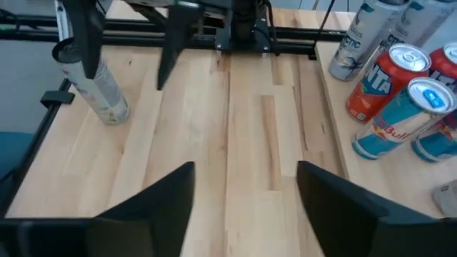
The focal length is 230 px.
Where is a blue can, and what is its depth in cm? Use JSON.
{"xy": [423, 103], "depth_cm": 25.8}
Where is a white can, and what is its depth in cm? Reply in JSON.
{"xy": [98, 89], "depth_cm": 35.4}
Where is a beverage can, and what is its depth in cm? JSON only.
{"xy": [402, 64], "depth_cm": 30.6}
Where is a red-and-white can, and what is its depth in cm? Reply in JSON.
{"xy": [443, 68], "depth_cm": 32.1}
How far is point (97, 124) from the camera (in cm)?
43.6
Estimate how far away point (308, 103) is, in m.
0.479
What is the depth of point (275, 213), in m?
0.366
